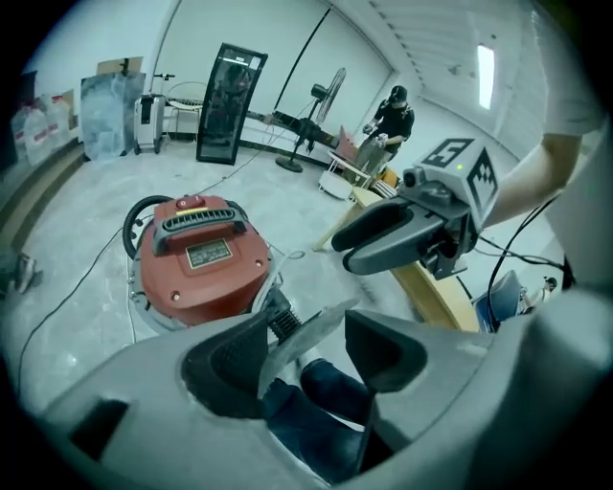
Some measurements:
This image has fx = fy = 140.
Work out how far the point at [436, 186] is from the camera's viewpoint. Around 0.118 metres.
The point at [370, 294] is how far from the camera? That's 0.912 metres.
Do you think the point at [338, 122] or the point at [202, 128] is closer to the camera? The point at [202, 128], it seems.
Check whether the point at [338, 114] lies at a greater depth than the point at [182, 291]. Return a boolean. true
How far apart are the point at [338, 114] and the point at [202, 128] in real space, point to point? 2.479 metres or so.
